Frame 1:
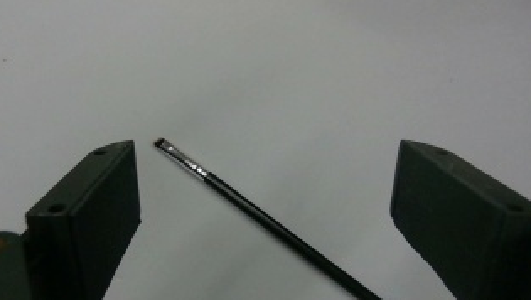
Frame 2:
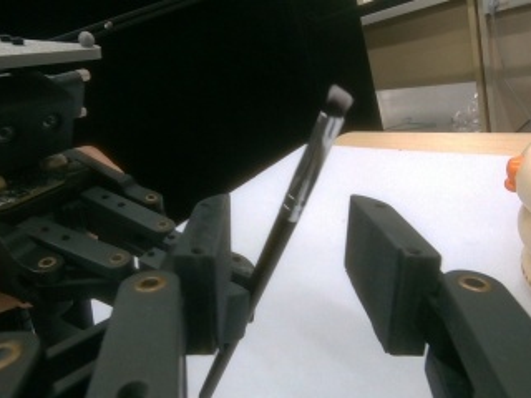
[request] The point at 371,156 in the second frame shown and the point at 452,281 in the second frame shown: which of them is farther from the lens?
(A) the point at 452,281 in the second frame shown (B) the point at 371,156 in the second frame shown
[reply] B
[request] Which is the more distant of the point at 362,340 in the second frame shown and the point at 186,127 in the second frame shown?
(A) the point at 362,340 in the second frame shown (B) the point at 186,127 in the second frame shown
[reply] B
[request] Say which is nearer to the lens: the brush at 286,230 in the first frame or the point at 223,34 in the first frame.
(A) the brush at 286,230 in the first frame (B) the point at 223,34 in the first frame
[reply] A
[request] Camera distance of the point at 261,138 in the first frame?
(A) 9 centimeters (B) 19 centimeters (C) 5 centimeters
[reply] B
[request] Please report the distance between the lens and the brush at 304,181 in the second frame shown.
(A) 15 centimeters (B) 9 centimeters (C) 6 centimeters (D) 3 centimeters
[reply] B
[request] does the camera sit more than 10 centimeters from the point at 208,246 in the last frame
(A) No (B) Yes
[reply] A
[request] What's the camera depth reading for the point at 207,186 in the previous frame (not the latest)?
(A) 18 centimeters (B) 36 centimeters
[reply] A
